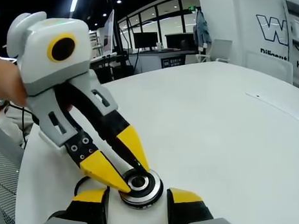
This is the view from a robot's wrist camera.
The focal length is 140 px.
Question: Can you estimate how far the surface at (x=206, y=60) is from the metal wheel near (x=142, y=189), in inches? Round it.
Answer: roughly 98in

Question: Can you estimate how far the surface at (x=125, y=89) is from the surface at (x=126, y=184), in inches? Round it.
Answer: roughly 14in

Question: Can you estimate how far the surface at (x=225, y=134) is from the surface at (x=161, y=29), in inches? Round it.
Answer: roughly 176in

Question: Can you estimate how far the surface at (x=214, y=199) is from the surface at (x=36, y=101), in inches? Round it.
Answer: roughly 8in

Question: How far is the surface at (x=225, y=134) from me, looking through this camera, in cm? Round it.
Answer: The depth is 19cm.

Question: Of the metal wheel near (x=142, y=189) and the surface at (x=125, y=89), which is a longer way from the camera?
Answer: That would be the surface at (x=125, y=89).

